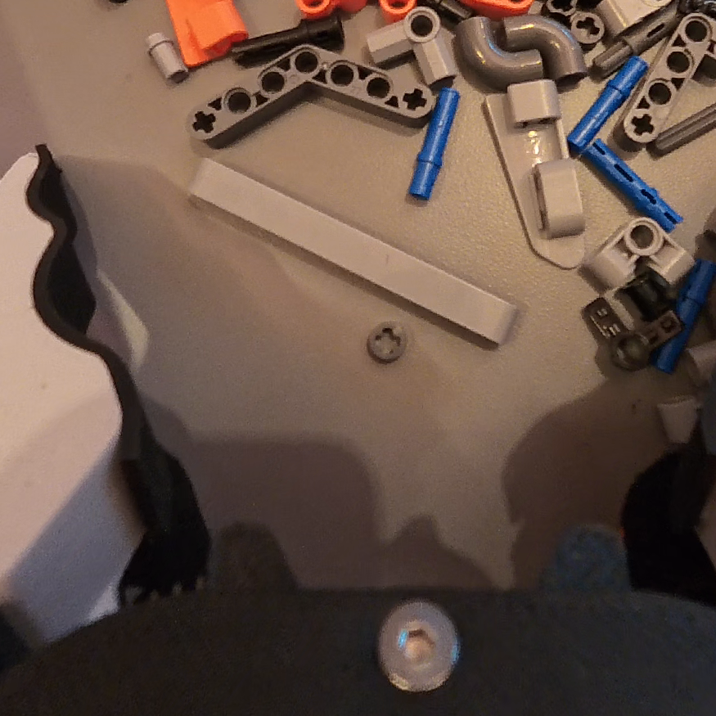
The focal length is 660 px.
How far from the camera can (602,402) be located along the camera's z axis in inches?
5.27

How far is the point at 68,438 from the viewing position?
7.6 centimetres

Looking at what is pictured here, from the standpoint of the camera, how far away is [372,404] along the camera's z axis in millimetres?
139

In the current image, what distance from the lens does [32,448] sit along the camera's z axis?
76mm

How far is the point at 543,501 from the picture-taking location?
13.7 cm

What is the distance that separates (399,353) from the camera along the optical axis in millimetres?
135
